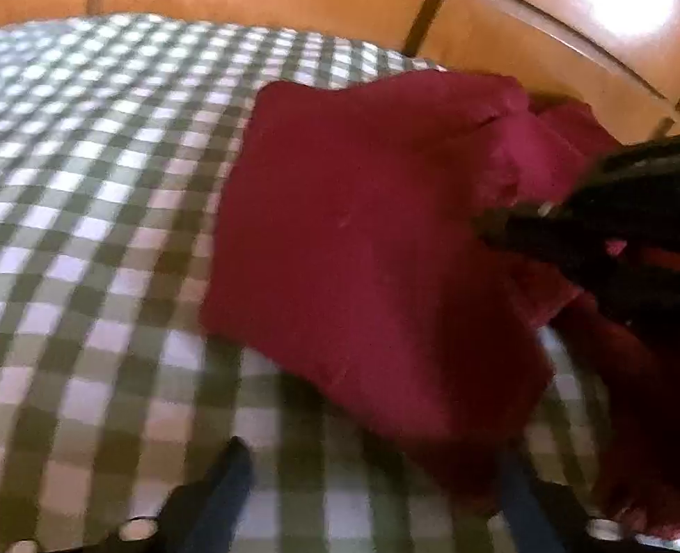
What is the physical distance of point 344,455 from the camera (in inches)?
5.42

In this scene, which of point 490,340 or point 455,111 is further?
point 455,111

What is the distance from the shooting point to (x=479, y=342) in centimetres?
15.5

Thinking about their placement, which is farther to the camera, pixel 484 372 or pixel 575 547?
pixel 484 372

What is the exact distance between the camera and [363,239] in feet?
0.521

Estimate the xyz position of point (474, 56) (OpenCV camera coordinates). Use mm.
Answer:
(153, -271, 455)

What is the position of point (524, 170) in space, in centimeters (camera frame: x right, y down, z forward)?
(11.7, -7.1, 25.6)

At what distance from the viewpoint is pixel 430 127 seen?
262mm

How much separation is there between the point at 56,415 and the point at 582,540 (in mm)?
152

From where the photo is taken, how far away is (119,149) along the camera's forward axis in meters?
0.217

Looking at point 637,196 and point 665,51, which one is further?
point 665,51

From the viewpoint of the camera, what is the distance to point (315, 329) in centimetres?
14.0

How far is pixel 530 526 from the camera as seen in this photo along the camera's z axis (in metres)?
0.079

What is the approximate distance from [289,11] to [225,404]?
455 mm

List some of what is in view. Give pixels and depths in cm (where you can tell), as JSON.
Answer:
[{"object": "dark red fleecy garment", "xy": [372, 262]}, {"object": "green-and-white checked bedcover", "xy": [24, 262], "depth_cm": 15.0}]

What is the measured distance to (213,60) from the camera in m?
0.325

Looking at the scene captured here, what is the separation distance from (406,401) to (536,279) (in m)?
0.096

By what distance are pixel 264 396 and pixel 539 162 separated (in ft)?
0.779
